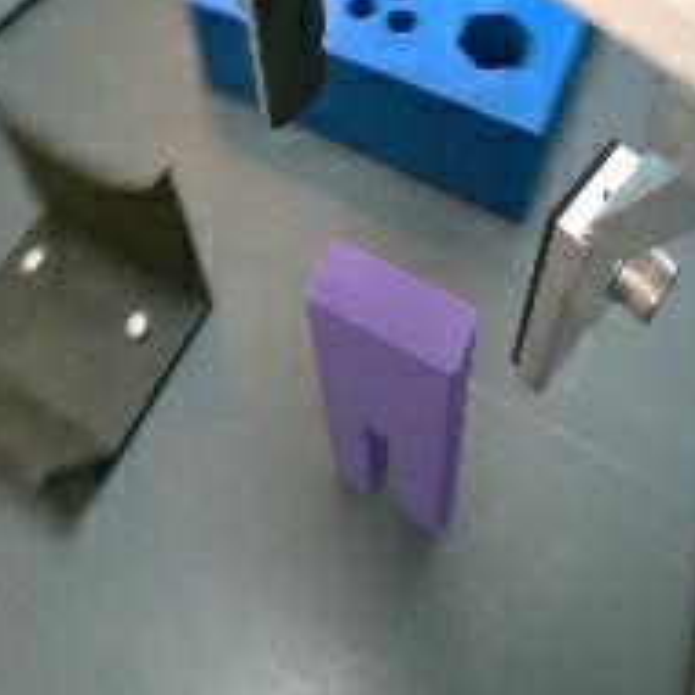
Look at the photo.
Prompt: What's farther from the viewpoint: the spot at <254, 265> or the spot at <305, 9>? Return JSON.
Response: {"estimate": "spot at <254, 265>"}

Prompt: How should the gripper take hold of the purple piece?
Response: It should grasp the upper, solid part of the piece by two opposite sides and lift it straight up.

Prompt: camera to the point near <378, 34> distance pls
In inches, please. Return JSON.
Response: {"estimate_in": 12.6}

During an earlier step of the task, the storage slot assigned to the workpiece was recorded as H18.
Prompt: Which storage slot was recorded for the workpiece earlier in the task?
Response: The recorded storage slot was H18.

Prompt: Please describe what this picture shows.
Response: The picture shows an upright purple piece with a slot at its base standing on a grey surface, with a blue block containing holes behind it, a dark bent bracket to the left, and gripper fingers at the top and right.

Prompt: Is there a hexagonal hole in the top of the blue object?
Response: Yes, the top of the blue object has a hexagonal hole.

